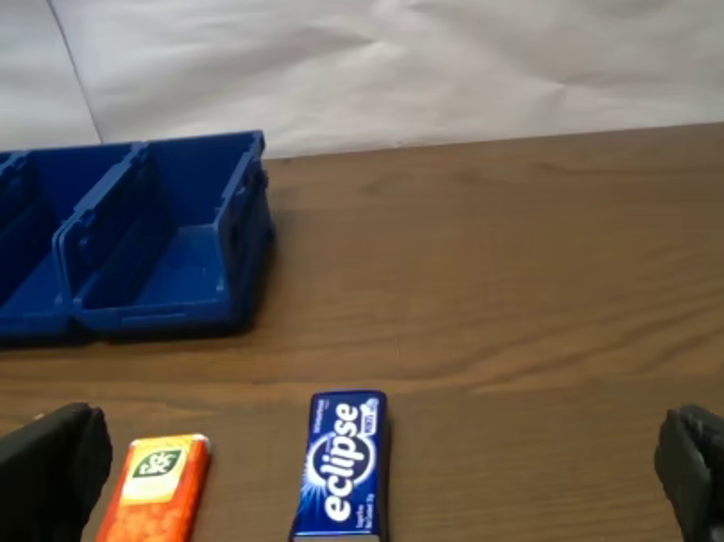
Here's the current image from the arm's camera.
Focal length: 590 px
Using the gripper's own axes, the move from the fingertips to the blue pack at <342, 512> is 22 mm to the left, 146 mm down and 84 mm forward.
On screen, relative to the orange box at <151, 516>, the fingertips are higher.
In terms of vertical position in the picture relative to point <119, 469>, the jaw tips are further up.
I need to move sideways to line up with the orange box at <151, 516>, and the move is 107 mm to the left.
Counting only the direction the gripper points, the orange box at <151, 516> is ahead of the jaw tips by 88 mm.
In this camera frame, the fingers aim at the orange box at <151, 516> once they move down.
